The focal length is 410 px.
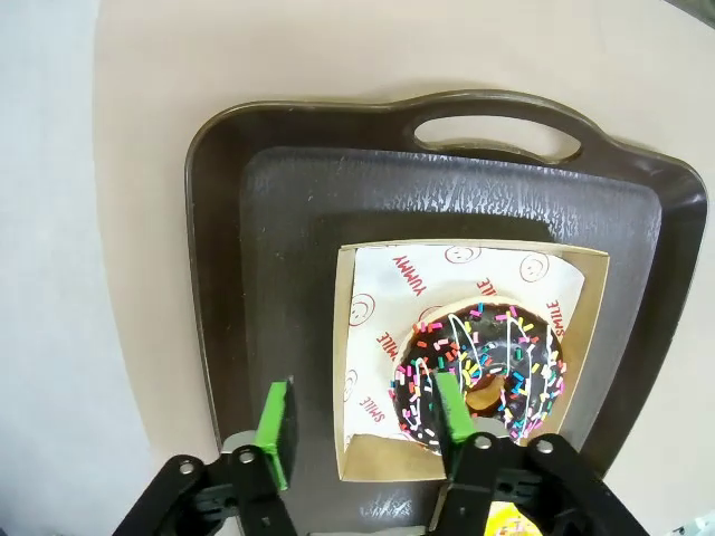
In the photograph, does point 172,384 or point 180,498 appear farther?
point 172,384

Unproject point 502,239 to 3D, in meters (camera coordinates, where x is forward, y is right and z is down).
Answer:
(0.203, 0.076, -0.018)

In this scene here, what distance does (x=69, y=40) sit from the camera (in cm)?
16.2

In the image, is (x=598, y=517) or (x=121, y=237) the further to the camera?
(x=121, y=237)

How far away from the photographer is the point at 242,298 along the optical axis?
8.31 inches

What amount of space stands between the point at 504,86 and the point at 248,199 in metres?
0.140

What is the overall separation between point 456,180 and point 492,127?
3.2cm

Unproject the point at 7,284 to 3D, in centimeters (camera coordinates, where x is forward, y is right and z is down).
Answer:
(21.9, -25.9, 0.8)

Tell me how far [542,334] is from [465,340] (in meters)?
0.041

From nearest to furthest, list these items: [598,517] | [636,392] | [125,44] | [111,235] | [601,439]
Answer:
[598,517] < [125,44] < [111,235] < [636,392] < [601,439]

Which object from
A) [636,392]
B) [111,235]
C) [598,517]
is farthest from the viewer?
[636,392]

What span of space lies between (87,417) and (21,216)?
0.540 feet

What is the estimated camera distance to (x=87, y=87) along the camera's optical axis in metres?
0.174

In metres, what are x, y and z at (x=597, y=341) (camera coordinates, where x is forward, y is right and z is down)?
(0.225, 0.153, 0.043)

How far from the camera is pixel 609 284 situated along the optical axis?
0.696ft

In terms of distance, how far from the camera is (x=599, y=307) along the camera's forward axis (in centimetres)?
20.2

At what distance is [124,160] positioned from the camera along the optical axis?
185 mm

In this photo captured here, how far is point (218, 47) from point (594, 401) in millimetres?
320

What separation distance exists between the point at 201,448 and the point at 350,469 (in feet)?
0.358

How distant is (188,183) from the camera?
0.164m

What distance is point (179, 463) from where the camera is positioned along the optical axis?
0.095 metres

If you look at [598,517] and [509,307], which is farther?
[509,307]

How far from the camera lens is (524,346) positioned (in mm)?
187
